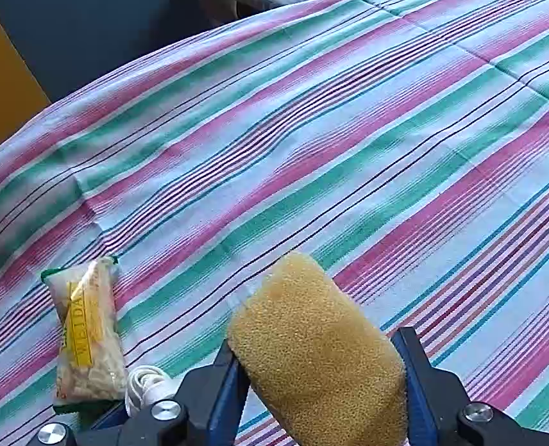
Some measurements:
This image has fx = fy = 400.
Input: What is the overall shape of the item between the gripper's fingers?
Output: A chunky block with rounded corners
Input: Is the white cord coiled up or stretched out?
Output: The white cord is coiled up.
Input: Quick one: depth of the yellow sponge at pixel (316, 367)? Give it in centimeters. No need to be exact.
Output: 10 centimeters
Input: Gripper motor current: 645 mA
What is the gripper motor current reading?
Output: The gripper motor current is 645 mA.
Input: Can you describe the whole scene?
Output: A robot gripper is holding a tan, spongy block above a surface covered with a striped cloth in white, pink, green and blue. To the left lies a small clear packet with a yellow label, next to a coiled white cord. A dark area and a bit of yellow-orange can be seen beyond the cloth at the top left.
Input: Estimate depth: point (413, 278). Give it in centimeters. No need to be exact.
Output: 19 centimeters
